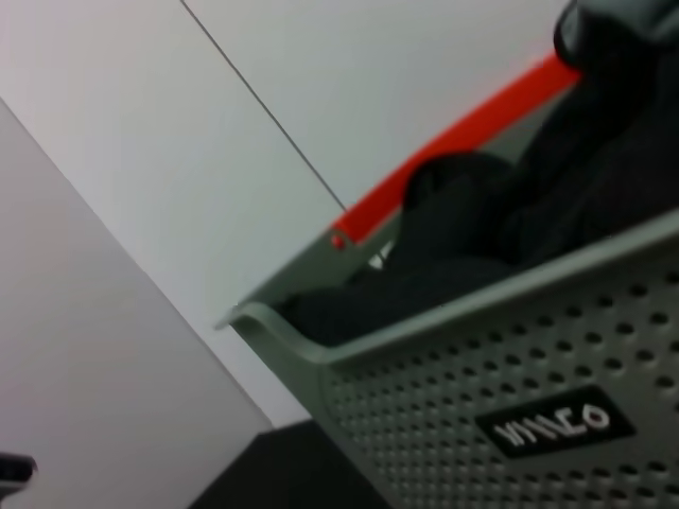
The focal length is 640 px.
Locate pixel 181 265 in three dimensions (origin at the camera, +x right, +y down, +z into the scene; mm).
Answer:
(-205, 11, 802)

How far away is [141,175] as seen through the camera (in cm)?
74.7

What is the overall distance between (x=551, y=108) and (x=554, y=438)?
0.851 feet

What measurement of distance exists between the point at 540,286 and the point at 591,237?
0.064ft

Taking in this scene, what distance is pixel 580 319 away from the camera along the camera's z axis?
0.189 meters

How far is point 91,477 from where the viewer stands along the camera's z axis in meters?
0.746

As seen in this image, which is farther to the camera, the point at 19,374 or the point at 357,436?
the point at 19,374

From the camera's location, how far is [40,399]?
740 millimetres

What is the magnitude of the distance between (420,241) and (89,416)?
1.996 feet

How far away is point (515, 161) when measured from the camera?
0.444 metres

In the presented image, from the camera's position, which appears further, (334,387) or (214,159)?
(214,159)

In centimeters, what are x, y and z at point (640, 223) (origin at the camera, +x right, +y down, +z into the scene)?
(7.6, -0.9, 16.9)

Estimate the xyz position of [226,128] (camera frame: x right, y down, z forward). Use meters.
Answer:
(-0.118, -0.126, 0.632)

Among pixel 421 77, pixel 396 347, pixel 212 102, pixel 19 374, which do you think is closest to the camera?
pixel 396 347

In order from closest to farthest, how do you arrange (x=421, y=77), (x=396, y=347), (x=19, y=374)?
(x=396, y=347), (x=421, y=77), (x=19, y=374)

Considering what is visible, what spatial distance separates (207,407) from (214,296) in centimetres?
16.6

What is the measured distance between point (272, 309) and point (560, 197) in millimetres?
132

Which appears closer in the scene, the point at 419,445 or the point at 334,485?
the point at 419,445

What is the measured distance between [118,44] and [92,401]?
0.413 m

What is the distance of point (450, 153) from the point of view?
457 millimetres

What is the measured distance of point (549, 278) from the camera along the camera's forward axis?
7.11 inches

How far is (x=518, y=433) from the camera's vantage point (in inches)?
9.09

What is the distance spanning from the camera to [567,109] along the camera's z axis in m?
0.391
